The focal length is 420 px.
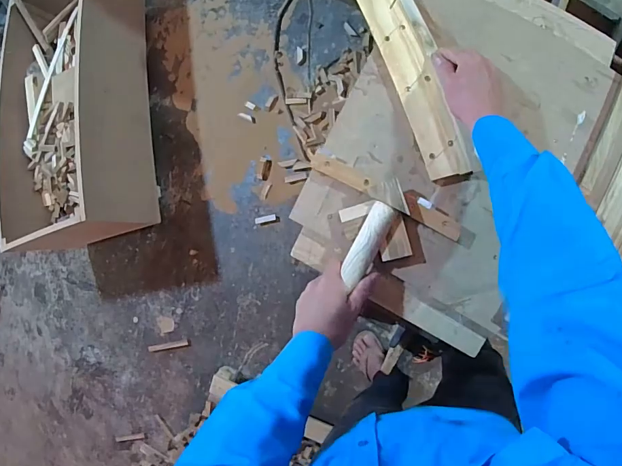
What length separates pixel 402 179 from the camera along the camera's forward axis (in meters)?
0.61

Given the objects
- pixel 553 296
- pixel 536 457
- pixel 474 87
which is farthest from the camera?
pixel 474 87

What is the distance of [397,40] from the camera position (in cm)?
59.9

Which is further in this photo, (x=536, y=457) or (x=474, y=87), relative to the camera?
(x=474, y=87)

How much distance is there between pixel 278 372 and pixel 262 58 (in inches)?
56.18

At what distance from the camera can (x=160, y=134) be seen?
1709 mm

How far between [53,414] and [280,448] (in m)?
2.15

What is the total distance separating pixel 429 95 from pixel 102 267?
5.487ft

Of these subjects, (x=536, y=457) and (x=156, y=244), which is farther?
(x=156, y=244)

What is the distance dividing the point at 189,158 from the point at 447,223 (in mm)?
1305

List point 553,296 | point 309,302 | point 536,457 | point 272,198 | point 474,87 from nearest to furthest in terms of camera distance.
1. point 536,457
2. point 553,296
3. point 474,87
4. point 309,302
5. point 272,198

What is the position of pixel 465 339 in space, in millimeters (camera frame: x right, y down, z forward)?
(240, 160, 603)

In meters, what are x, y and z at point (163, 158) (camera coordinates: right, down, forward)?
(-0.622, -0.326, 1.689)

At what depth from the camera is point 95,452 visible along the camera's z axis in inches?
69.78

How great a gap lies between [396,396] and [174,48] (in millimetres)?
1702

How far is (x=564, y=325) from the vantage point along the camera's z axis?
10.90 inches

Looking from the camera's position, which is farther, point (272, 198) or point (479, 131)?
point (272, 198)

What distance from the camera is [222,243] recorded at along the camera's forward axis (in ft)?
5.25

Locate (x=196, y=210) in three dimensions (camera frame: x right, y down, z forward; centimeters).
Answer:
(-45.6, -9.6, 163.6)

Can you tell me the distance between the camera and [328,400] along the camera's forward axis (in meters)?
1.47

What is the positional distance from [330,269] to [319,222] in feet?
0.27

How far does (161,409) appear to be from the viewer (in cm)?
163.2

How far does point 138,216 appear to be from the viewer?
155.1 centimetres
